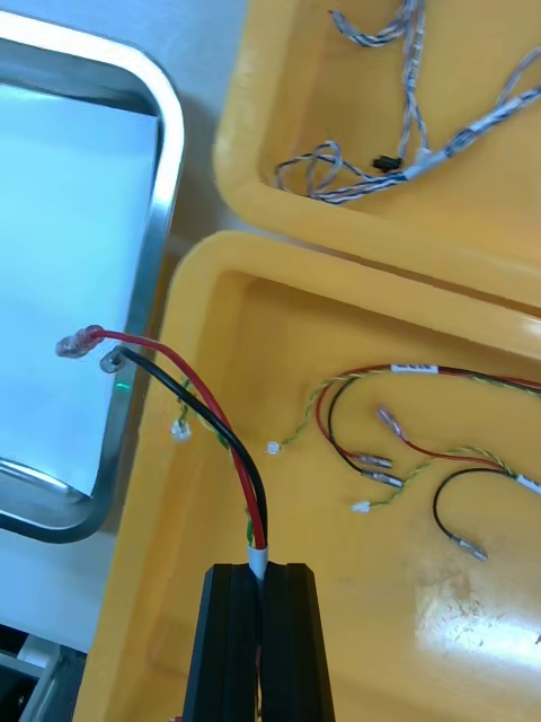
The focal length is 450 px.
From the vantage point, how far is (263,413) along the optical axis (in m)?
0.249

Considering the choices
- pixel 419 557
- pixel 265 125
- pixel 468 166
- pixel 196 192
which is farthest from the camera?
pixel 419 557

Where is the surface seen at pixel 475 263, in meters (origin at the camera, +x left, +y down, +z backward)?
(-0.077, -0.035, -0.159)

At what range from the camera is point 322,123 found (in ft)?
0.695

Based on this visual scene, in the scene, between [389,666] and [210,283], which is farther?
[389,666]

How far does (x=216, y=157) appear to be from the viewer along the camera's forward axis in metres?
0.162

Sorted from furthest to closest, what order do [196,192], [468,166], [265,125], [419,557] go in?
[419,557] > [196,192] > [468,166] > [265,125]

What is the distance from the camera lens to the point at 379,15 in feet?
0.652

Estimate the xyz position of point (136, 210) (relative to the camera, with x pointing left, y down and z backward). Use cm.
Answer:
(6.5, -7.9, -23.2)

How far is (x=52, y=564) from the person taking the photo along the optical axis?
0.972 ft

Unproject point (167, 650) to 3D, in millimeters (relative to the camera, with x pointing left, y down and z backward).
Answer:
(63, 193, -294)

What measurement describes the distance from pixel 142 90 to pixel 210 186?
5.2 cm

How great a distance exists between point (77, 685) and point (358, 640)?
1.473 feet

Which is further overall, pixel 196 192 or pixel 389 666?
pixel 389 666

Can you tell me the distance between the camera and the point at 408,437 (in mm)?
241

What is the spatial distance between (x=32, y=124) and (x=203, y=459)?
0.202 meters

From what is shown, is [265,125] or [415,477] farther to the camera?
[415,477]

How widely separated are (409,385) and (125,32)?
22.8cm

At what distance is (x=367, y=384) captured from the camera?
0.238 m

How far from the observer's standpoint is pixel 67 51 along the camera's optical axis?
190mm

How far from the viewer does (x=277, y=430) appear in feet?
0.819

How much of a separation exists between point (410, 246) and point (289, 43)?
0.082 meters

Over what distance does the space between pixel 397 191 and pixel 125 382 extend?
6.42 inches
